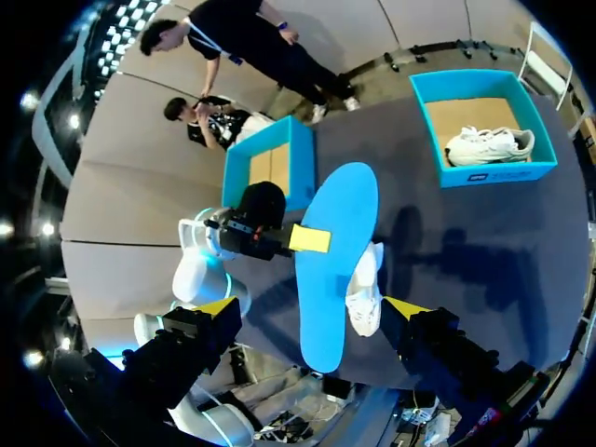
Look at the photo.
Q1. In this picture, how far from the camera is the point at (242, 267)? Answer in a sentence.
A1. The point at (242, 267) has a depth from the camera of 87.3 cm.

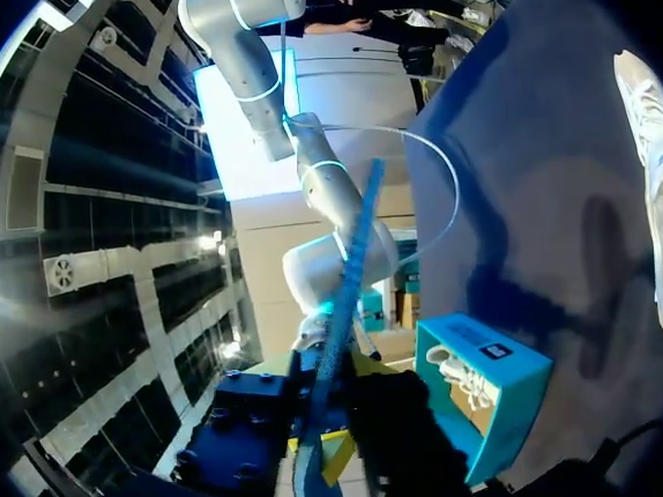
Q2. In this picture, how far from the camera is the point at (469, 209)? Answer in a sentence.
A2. The point at (469, 209) has a depth from the camera of 54.5 cm.

